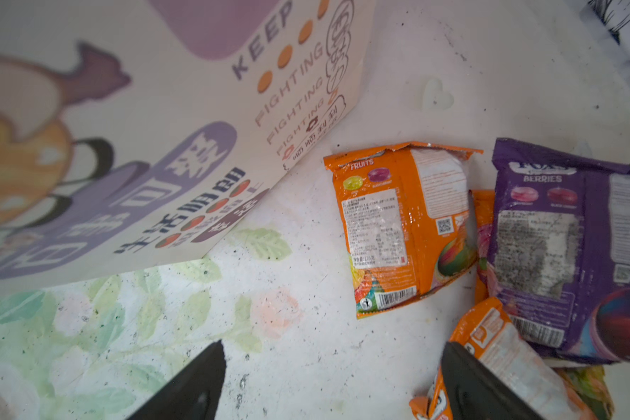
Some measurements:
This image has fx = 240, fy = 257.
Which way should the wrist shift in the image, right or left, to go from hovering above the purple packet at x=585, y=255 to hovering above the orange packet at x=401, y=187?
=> left
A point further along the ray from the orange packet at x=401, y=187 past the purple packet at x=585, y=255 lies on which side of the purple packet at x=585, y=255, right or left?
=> right
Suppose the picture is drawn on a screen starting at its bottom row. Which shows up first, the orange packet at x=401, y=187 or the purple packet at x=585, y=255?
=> the purple packet
